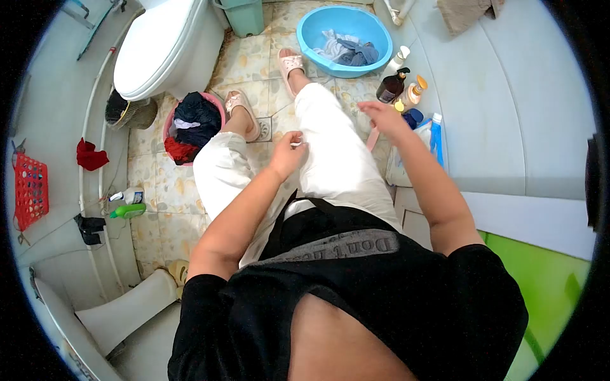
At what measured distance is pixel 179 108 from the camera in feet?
2.04

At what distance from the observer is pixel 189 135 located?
2.059 ft

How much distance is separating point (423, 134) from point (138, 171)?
129.3 centimetres

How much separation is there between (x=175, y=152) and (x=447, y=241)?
0.85 metres

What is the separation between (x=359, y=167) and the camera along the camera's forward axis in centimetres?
39.6

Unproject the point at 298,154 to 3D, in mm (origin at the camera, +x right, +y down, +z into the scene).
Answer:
(-10, -59, 401)

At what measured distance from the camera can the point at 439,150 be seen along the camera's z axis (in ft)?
1.54

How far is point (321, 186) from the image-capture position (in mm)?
408

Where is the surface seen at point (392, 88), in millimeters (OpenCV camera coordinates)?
(350, -373, 646)

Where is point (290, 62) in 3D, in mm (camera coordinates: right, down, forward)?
(-53, -477, 667)

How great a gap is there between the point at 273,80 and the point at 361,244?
81.7cm

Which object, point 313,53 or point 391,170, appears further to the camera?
point 391,170

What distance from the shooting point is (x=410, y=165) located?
0.34 meters

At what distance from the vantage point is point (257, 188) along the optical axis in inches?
13.18

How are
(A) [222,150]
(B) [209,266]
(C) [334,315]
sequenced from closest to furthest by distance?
(C) [334,315] < (B) [209,266] < (A) [222,150]

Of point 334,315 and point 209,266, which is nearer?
point 334,315

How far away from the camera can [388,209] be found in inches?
15.71

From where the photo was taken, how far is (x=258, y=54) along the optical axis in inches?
30.45

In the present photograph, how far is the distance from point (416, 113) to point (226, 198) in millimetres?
669

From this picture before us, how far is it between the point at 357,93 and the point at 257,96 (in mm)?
441

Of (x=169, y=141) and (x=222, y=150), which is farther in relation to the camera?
(x=169, y=141)

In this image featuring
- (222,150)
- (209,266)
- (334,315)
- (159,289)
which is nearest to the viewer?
(334,315)

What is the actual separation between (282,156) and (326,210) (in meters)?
0.14
